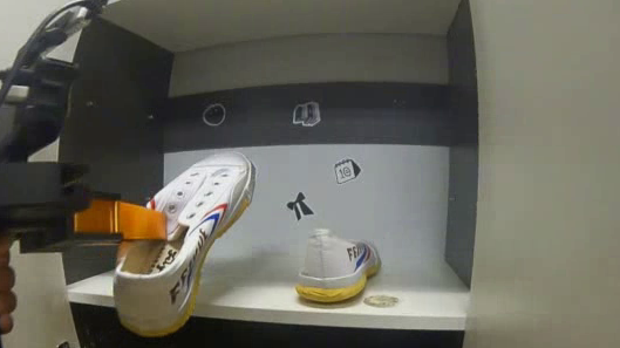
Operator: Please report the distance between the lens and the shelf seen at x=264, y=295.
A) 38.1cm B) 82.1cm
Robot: A)
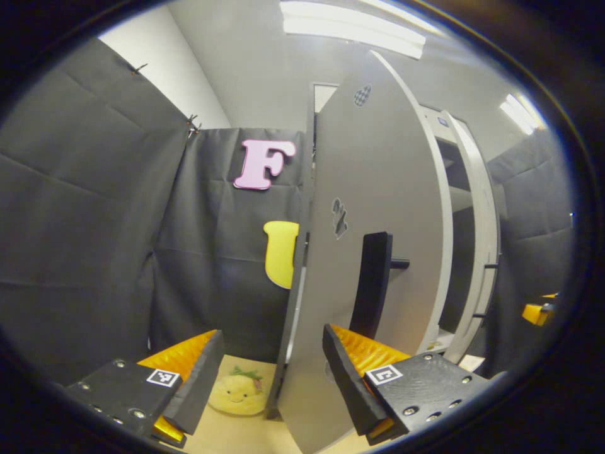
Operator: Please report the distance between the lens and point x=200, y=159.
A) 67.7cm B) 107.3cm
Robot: B)
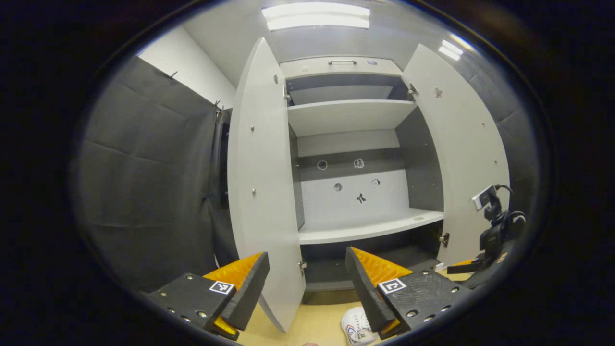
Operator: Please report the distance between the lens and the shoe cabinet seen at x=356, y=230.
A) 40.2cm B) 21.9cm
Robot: A)
